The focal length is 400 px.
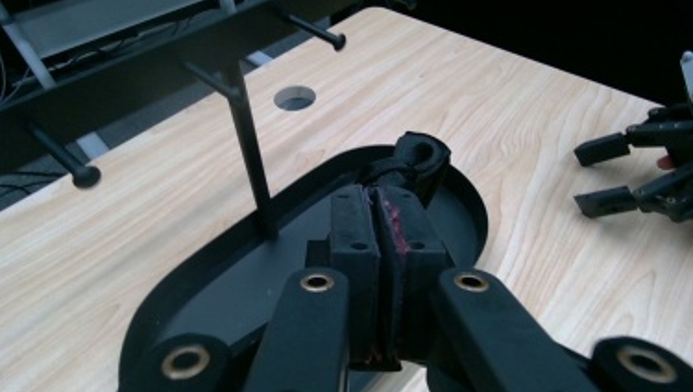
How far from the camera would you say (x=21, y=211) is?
0.364 m

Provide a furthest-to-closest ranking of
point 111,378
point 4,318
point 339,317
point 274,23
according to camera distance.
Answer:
point 4,318 > point 111,378 > point 274,23 > point 339,317

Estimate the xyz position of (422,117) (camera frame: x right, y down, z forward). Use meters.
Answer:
(0.083, -0.086, 0.445)

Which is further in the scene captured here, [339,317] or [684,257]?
[684,257]

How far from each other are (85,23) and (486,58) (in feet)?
4.593

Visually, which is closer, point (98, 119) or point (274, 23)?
point (98, 119)

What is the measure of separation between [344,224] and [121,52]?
203.4 cm

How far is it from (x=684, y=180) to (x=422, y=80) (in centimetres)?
27.8

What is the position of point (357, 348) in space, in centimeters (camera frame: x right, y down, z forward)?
(0.2, 3.2, 8.3)

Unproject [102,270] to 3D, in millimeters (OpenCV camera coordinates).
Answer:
(-201, 62, 322)

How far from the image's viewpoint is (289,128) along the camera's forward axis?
436 millimetres

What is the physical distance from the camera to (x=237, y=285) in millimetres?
309

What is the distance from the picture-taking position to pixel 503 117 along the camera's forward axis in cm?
44.2

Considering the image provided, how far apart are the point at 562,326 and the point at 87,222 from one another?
0.401 m

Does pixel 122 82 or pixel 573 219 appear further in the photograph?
pixel 573 219

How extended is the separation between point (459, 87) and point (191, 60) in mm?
365

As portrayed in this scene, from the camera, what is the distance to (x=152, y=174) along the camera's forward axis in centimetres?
39.3

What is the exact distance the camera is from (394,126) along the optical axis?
435 millimetres

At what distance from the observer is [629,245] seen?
0.334 m

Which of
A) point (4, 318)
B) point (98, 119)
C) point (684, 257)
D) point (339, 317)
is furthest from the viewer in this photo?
point (684, 257)

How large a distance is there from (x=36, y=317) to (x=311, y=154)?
0.268 m

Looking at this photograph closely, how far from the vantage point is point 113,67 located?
158 mm

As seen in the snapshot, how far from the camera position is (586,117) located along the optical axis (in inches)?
17.28
